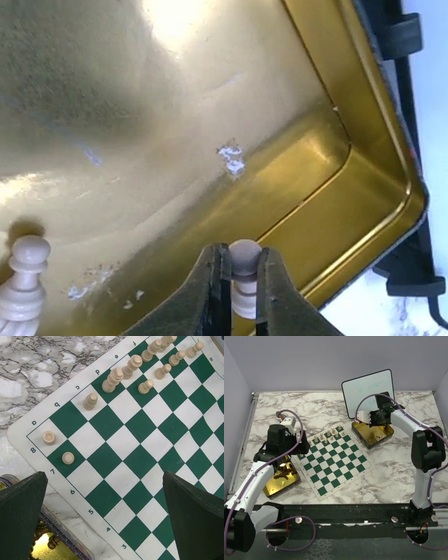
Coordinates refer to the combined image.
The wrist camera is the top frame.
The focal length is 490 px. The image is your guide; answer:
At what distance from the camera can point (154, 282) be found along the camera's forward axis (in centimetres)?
20.7

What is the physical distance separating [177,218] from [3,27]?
0.298 feet

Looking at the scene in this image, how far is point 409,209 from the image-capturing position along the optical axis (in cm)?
18.2

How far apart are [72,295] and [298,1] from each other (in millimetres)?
137

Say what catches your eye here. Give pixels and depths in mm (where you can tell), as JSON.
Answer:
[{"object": "pale pawn", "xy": [244, 273]}, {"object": "gold tin", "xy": [122, 91], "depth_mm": 166}]

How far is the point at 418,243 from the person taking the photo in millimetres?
267

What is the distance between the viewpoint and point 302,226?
209 mm

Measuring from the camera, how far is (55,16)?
148 millimetres

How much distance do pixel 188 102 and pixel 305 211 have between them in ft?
0.245

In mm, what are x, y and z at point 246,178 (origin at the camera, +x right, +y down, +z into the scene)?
(10, 4, 202)

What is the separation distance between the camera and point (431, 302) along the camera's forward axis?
10.71 inches

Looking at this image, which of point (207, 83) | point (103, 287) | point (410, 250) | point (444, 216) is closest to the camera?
point (207, 83)

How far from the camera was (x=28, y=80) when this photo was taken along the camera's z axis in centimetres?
15.3

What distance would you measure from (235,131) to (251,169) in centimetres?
2.0

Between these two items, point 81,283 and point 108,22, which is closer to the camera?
point 108,22

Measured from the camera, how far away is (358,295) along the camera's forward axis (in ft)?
0.925

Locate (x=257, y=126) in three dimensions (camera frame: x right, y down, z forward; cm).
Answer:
(1.4, -1.6, 19.4)

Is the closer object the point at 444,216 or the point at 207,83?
the point at 207,83
